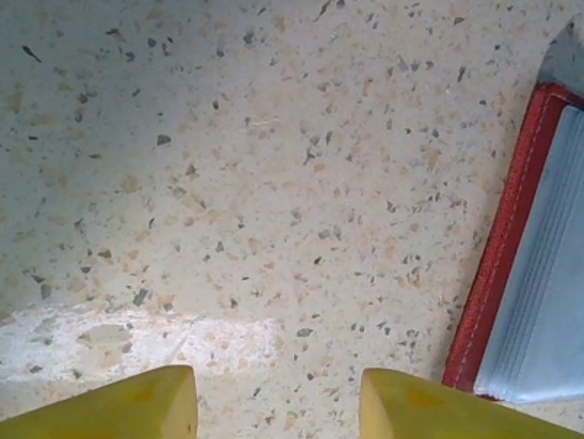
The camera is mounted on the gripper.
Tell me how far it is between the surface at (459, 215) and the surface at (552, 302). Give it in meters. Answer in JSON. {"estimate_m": 0.05}
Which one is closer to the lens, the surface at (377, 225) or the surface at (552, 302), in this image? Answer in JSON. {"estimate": "surface at (377, 225)"}
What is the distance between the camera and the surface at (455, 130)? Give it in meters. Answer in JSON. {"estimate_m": 0.16}
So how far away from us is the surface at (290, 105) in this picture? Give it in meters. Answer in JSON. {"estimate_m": 0.13}
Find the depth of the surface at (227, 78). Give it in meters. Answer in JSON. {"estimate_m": 0.12}
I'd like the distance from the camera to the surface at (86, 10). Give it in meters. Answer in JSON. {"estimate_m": 0.10}
